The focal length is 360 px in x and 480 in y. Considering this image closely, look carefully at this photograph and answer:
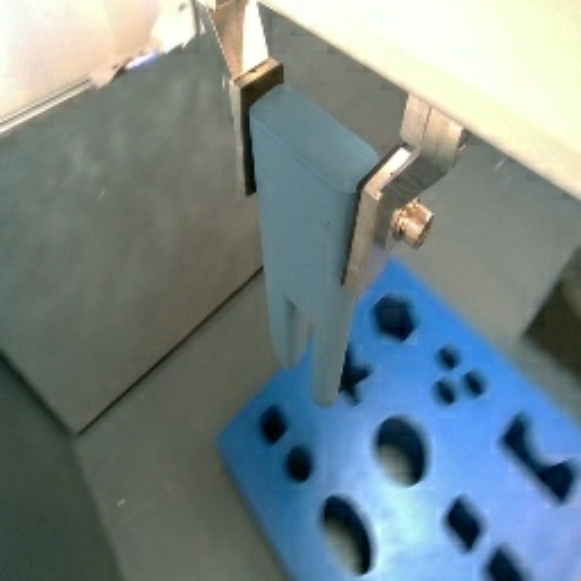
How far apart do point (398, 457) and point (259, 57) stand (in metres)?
0.281

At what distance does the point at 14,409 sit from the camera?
301mm

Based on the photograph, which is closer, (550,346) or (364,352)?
(364,352)

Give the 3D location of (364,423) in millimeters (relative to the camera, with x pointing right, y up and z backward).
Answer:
(67, -81, -294)

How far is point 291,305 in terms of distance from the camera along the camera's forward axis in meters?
0.203

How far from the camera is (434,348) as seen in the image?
0.324 meters

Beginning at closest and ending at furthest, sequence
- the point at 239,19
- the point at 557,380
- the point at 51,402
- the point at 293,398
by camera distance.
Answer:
1. the point at 239,19
2. the point at 293,398
3. the point at 51,402
4. the point at 557,380

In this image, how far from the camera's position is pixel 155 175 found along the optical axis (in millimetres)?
369

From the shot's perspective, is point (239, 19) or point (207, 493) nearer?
point (239, 19)

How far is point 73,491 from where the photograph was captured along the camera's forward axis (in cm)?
30.4

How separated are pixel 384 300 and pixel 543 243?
0.816 ft

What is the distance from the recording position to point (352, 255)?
13.4cm

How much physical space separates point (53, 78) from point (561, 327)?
35.72 inches

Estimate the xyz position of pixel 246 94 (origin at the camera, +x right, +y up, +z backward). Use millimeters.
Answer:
(-14, 57, -136)

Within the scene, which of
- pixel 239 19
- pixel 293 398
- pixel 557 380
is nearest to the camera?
pixel 239 19

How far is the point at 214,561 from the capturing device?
0.961 ft

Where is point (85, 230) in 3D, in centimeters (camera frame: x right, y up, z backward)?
(-19.1, 4.5, -34.0)

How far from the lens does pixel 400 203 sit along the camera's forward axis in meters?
0.114

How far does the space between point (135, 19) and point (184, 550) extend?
819 mm

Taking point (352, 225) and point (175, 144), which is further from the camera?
point (175, 144)

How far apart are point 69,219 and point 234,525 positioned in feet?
0.855

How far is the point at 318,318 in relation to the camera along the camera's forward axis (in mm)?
176

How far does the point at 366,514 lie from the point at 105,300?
0.280 m
